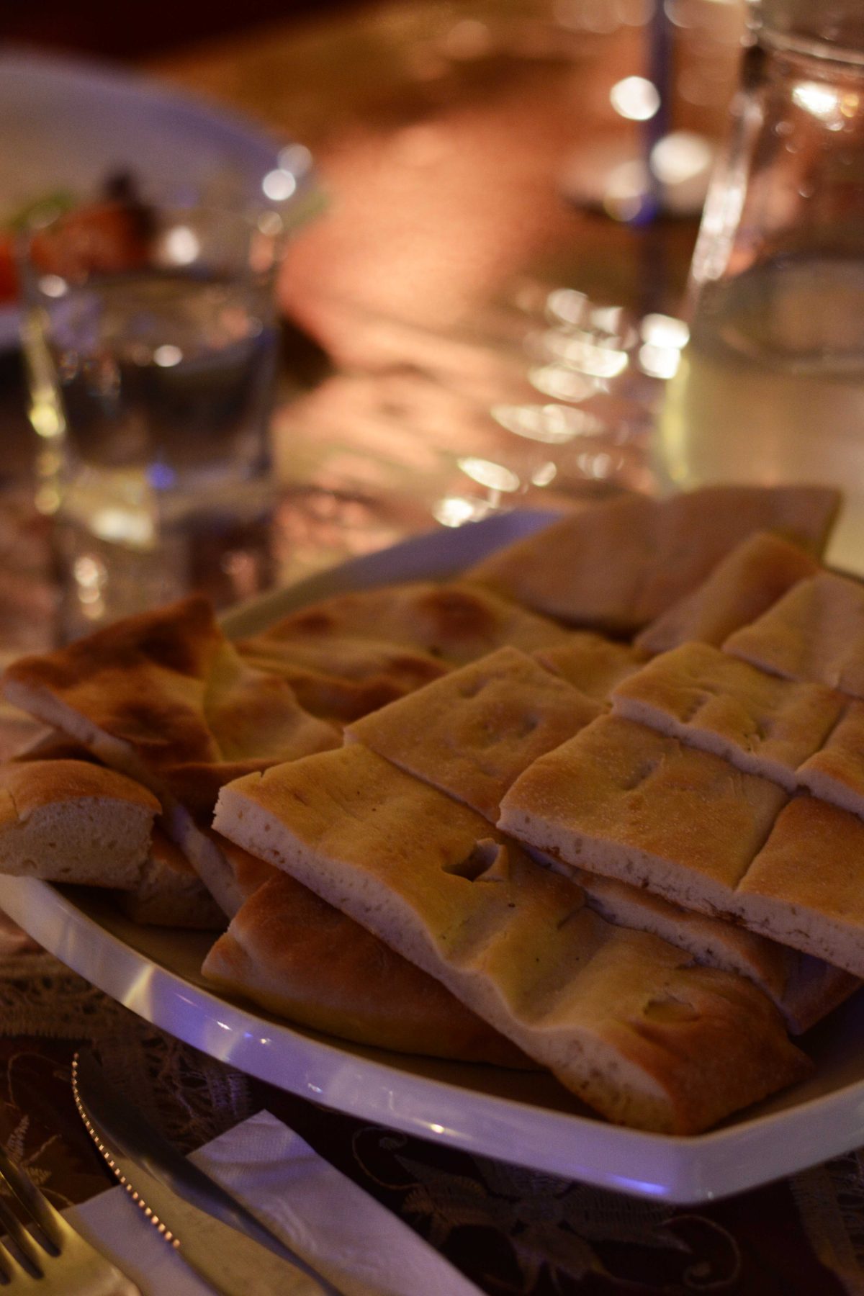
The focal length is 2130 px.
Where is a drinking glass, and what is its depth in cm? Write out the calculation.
Position in the image: (149, 380)
Edge pixels: (129, 609), (157, 205)
Apparent size = √((157 - 129)² + (609 - 205)²) = 405 px
Actual size ≈ 11.0 cm
Depth = focal length · actual size / apparent size = 2130 · 11.0 / 405 = 57.9 cm
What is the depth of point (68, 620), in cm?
53.9
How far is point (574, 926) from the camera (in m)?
0.38
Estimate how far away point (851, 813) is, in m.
0.39
